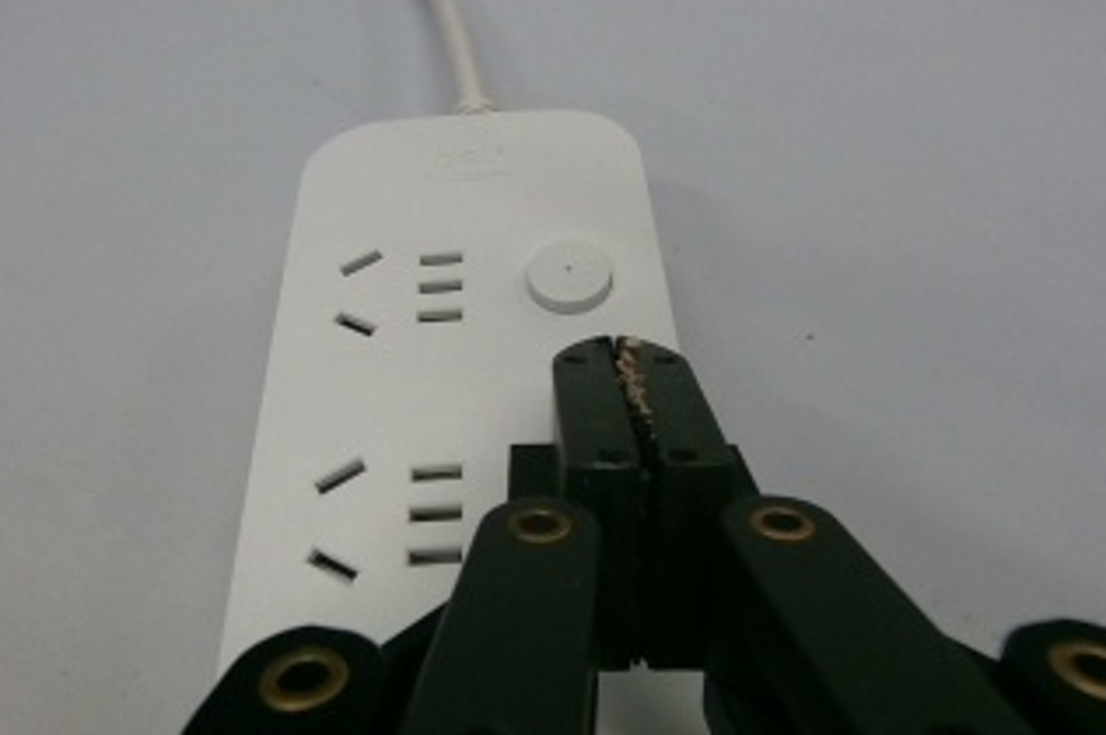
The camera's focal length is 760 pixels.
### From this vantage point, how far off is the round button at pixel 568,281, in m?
I'd say 0.126m.

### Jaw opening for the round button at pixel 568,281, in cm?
Looks like 1.5cm.

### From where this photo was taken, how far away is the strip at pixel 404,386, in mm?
119mm, roughly.

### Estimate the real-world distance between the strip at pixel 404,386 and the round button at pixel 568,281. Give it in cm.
About 3.2cm.

